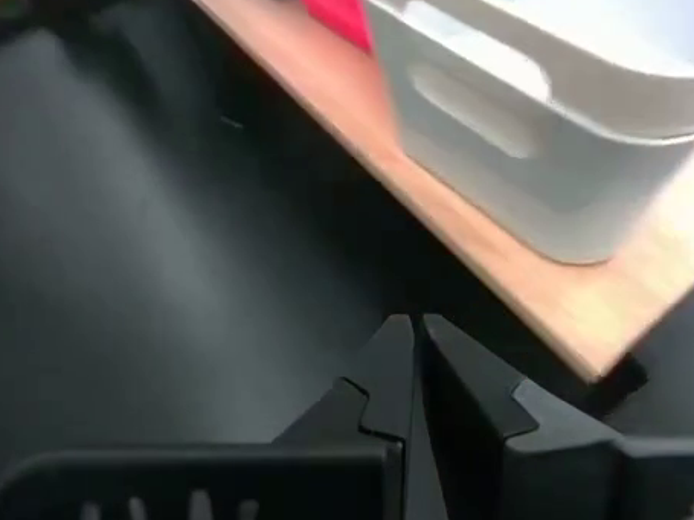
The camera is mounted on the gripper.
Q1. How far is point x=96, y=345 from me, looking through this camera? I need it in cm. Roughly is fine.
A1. ~36 cm

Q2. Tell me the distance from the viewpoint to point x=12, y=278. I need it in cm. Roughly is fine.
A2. ~41 cm

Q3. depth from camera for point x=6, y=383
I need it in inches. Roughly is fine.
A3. ~14 in

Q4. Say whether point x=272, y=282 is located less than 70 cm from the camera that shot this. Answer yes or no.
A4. Yes

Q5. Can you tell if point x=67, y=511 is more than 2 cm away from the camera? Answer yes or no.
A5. Yes

